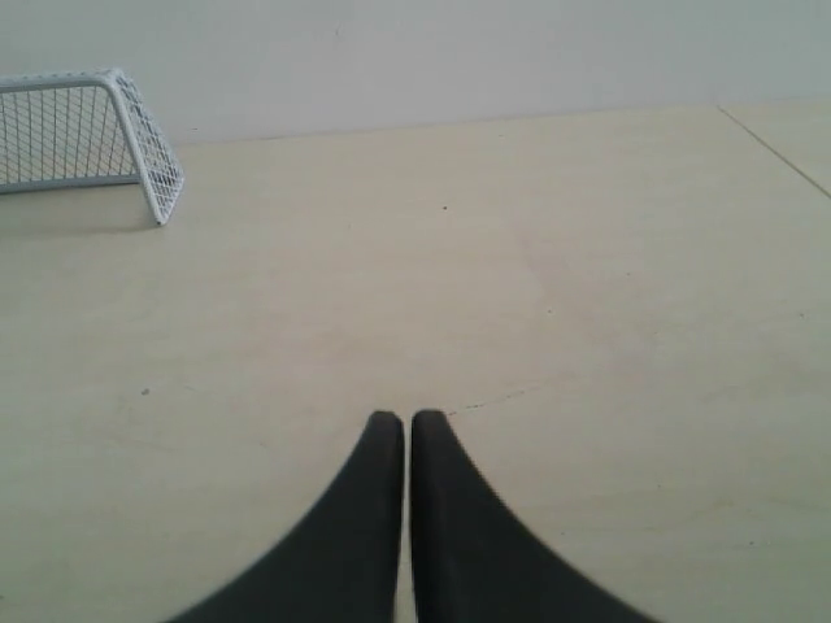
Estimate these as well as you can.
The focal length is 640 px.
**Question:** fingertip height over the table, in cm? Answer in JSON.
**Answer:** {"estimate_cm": 16.7}

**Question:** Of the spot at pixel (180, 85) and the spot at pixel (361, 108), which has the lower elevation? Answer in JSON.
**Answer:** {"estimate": "spot at pixel (361, 108)"}

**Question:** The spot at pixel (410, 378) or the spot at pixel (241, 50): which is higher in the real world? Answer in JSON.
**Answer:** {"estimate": "spot at pixel (241, 50)"}

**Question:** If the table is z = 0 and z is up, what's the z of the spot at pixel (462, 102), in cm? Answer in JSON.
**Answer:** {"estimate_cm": 2.3}

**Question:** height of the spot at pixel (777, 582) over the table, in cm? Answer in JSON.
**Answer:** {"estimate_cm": 0.0}

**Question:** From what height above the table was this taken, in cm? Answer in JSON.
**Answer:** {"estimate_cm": 26.3}

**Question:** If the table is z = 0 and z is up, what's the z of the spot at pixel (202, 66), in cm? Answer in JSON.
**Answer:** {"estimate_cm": 7.8}

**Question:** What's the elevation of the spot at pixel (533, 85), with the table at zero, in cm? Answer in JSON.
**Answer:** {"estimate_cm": 3.4}

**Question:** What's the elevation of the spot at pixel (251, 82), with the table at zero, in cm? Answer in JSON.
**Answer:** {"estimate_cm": 5.9}

